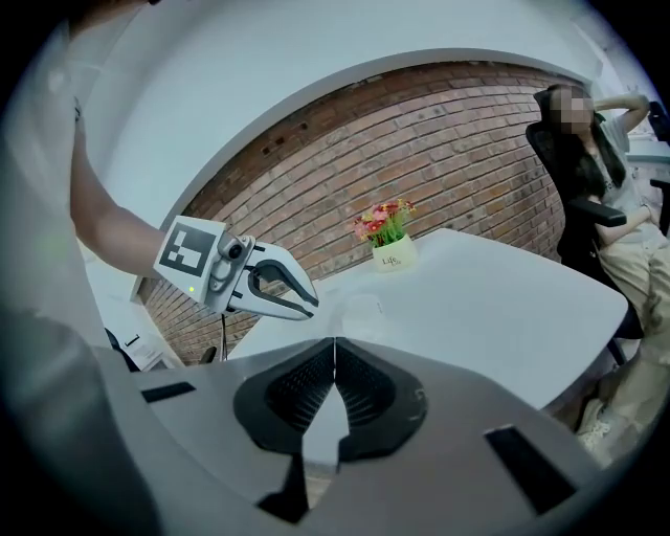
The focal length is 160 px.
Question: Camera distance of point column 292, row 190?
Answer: ~61.1 cm

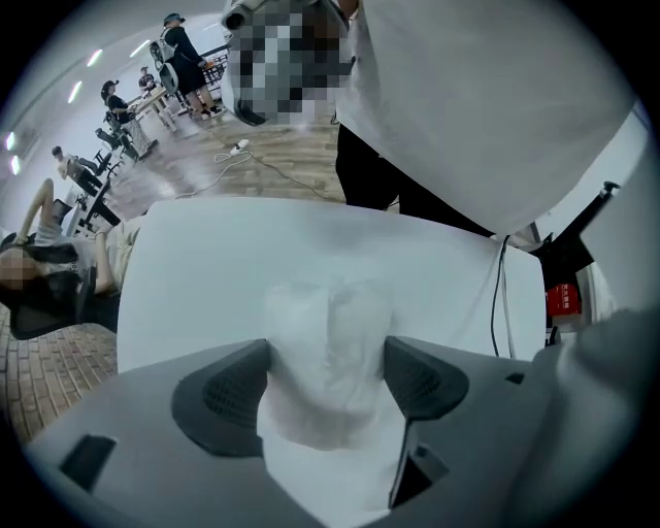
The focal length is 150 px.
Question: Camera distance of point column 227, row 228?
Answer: ~17.1 cm

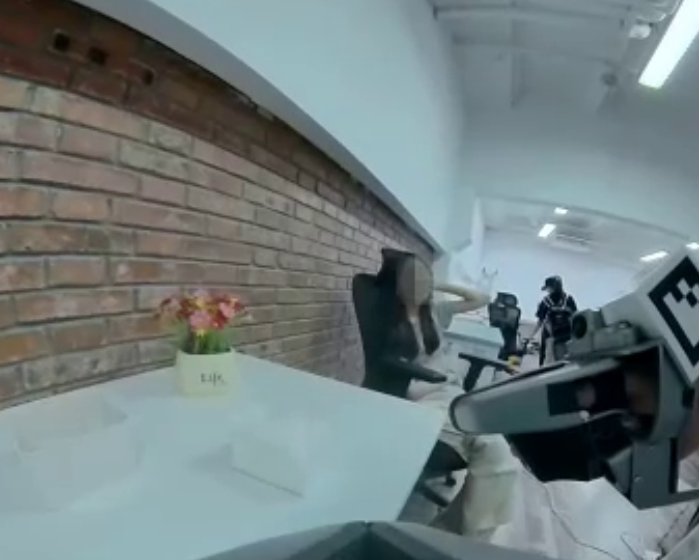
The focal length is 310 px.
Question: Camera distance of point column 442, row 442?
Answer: ~96.4 cm

